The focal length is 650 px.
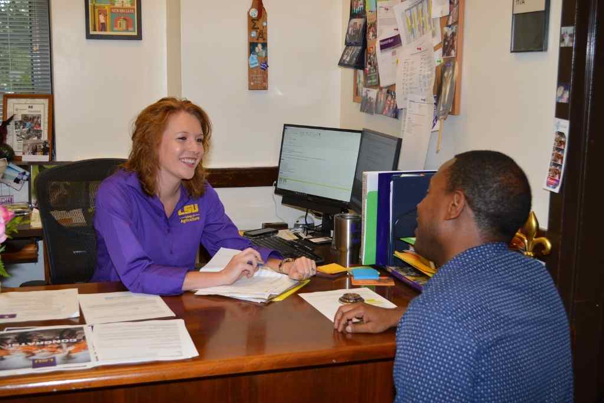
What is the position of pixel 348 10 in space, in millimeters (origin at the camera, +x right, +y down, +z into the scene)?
(247, -1004, 3436)

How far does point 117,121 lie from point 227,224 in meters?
1.61

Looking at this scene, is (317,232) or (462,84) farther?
(317,232)

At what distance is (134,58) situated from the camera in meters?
3.72

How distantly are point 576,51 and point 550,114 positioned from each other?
198mm

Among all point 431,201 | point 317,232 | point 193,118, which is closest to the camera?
point 431,201

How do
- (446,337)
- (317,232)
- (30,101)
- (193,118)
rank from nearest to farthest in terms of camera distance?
(446,337) < (193,118) < (317,232) < (30,101)

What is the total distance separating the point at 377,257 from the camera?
2281 mm

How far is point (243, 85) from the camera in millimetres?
3471

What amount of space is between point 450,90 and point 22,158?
244 cm

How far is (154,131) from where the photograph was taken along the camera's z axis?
2230mm

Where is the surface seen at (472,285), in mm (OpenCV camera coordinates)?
(304, 151, 1165)

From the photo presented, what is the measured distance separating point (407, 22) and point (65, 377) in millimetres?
1954

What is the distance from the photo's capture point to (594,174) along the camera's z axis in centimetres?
184

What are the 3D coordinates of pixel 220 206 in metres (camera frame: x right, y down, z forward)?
(-0.30, 0.02, 2.41)

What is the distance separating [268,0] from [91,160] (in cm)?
145

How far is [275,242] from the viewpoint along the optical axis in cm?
273

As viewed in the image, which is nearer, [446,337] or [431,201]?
[446,337]

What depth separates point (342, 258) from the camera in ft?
7.70

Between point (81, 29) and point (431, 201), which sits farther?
point (81, 29)

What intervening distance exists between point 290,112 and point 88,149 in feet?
3.86

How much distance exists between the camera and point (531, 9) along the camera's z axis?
6.41ft

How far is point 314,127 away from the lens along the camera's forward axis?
9.55 ft
